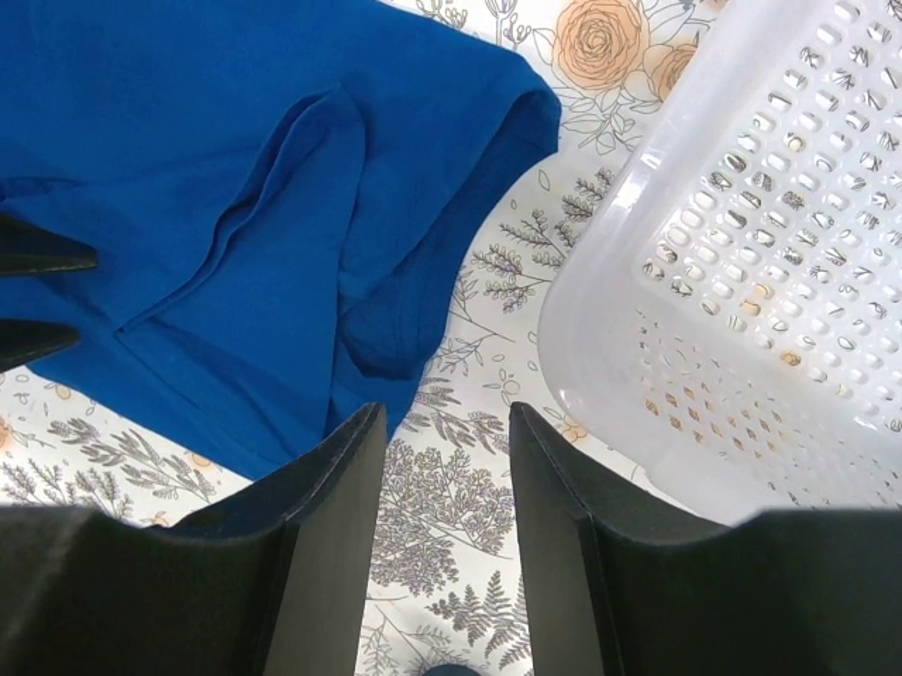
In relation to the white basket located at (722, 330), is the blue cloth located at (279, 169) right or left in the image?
Left

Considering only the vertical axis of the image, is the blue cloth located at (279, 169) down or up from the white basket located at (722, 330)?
Up

